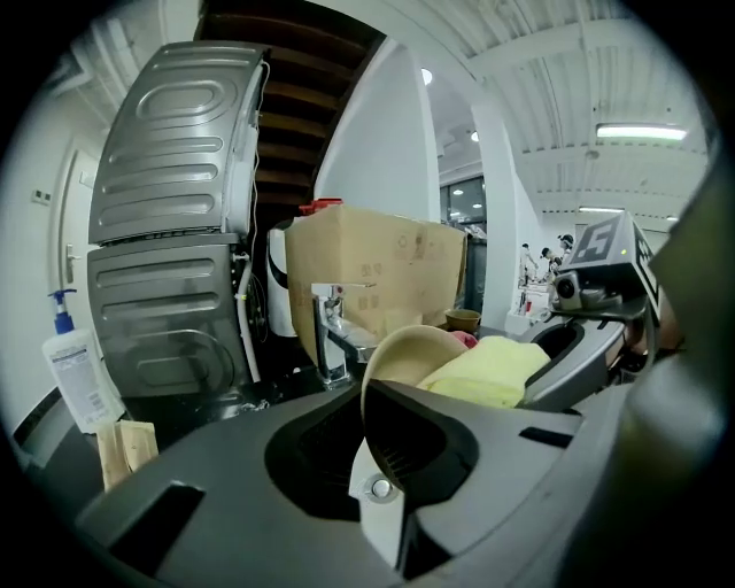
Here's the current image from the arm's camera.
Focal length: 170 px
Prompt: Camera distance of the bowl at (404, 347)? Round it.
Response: roughly 14 cm

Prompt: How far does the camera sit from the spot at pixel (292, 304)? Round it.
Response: roughly 67 cm

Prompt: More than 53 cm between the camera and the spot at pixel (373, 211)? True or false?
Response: false

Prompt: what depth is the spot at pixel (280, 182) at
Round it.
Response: roughly 146 cm

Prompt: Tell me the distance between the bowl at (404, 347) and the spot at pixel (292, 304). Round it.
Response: roughly 62 cm

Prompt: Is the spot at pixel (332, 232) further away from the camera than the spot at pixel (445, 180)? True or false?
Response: false

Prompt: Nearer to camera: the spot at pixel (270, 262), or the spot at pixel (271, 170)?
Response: the spot at pixel (270, 262)

